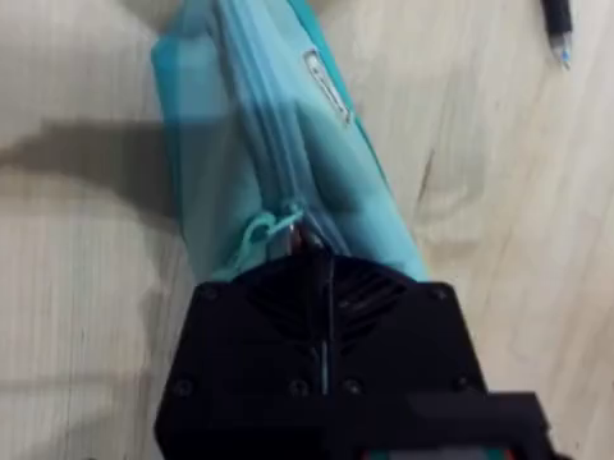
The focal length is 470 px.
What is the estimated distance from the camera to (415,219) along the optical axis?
10.46 inches

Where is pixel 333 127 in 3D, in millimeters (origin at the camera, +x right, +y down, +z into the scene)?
(11, -42, 189)

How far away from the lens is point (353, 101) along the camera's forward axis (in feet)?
0.787

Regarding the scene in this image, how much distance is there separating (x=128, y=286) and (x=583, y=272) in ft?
0.929

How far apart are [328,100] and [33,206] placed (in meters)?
0.141

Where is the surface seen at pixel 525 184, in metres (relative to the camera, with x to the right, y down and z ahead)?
(0.132, -0.028, 0.279)

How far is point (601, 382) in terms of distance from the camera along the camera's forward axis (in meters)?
0.338

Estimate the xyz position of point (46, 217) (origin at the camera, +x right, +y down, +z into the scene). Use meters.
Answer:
(-0.119, -0.006, 0.218)

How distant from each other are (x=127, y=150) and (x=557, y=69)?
0.240 meters

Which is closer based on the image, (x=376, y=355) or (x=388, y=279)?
(x=376, y=355)

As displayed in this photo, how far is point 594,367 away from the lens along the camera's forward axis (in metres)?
0.332

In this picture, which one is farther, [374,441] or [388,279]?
[388,279]

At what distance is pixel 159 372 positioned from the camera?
0.250m

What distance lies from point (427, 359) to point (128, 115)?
6.62 inches

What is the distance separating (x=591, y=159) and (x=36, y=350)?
1.086ft

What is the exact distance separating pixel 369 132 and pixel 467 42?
7.3cm

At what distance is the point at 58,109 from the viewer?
8.20 inches

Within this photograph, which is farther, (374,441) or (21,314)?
(21,314)

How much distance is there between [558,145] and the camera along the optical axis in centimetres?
27.8

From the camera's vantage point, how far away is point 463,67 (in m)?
0.251

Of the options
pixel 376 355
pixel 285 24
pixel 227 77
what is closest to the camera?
pixel 376 355

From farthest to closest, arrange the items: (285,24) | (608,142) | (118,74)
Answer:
(608,142) > (118,74) > (285,24)

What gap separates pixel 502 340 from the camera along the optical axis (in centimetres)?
30.4
